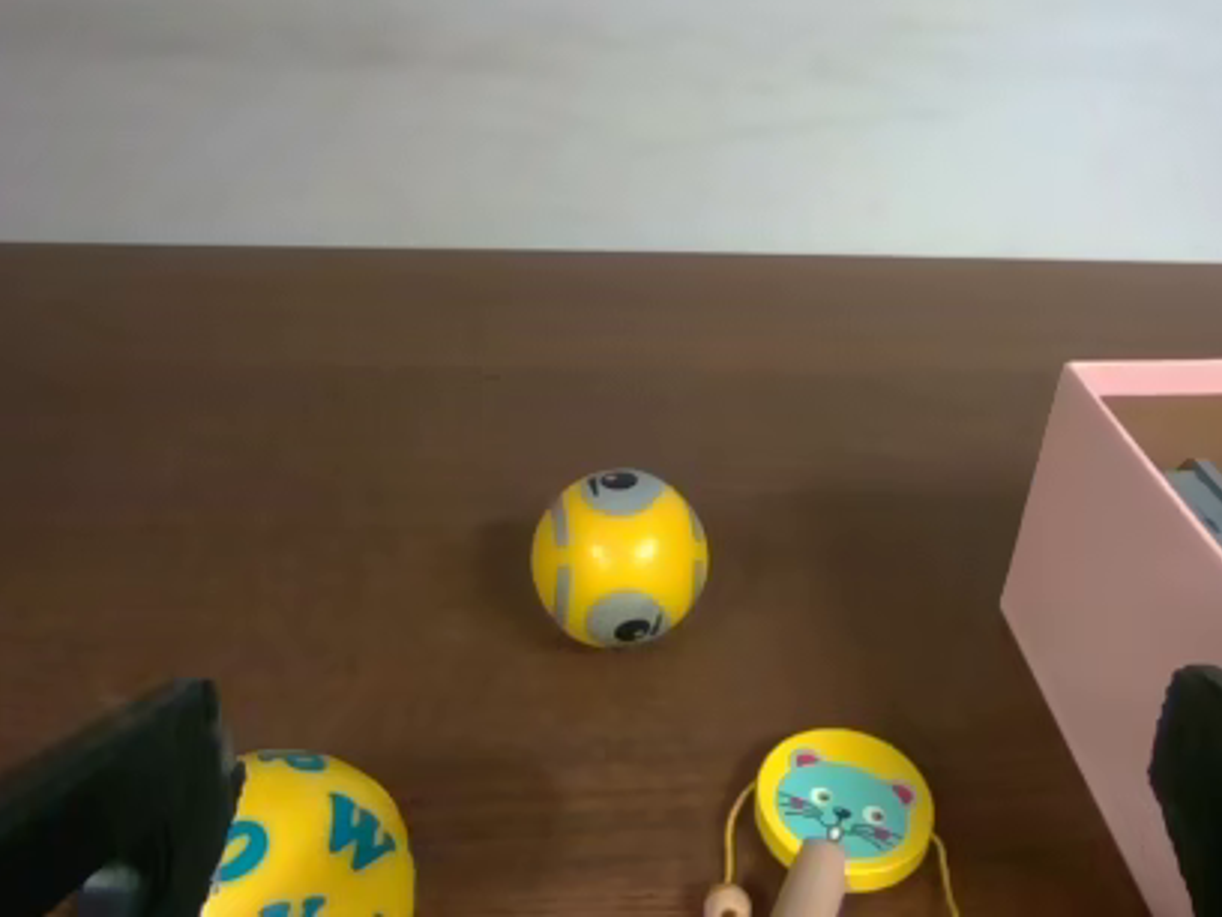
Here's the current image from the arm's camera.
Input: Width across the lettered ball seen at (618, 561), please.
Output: 57 mm
